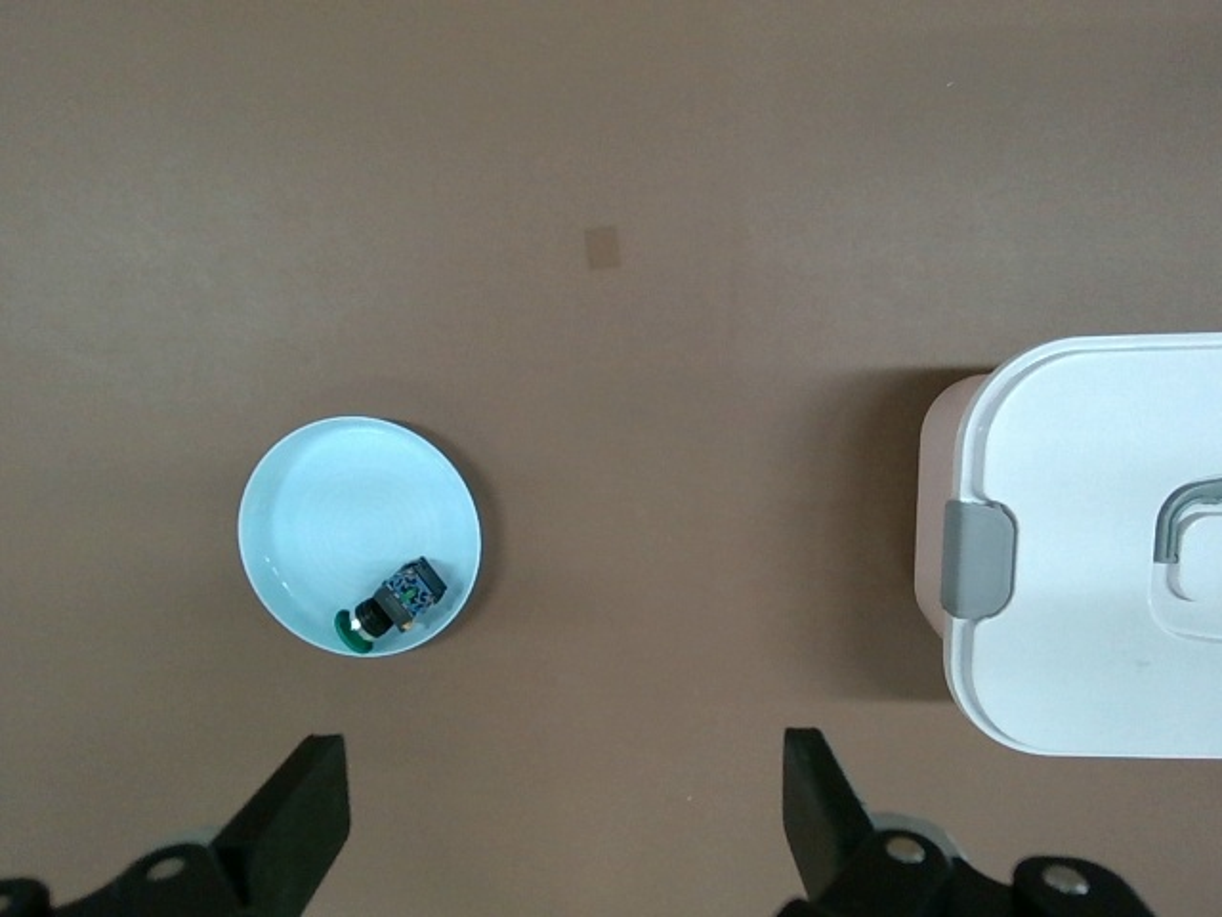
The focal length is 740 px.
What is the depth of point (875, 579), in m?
0.56
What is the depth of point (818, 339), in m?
0.54
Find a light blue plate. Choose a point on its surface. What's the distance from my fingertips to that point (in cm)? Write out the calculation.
Where the fingertips would meet: at (570, 746), depth: about 16.4 cm
Light blue plate: at (350, 497), depth: about 56.5 cm
Forward = object depth - fingertip depth = 56.5 - 16.4 = 40.1 cm
Right of the fingertips: about -19.3 cm
Down from the fingertips: about -3.9 cm
Straight-line distance = sqrt(forward^2 + right^2 + down^2) = sqrt(40.1^2 + (-19.3)^2 + (-3.9)^2) = 44.7 cm
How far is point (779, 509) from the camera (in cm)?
55.3
